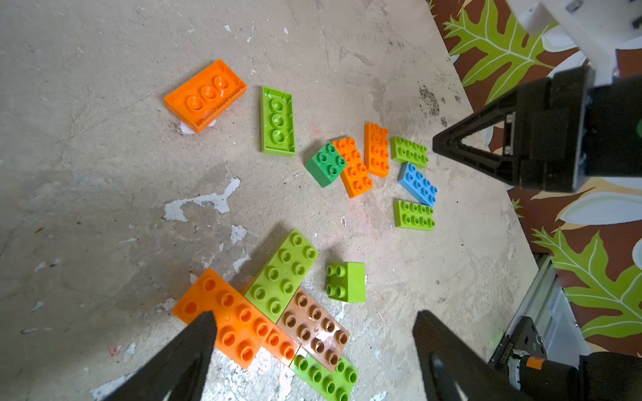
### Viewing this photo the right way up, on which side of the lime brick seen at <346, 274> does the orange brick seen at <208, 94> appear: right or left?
left

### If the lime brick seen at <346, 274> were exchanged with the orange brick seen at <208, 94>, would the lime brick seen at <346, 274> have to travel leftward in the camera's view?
yes

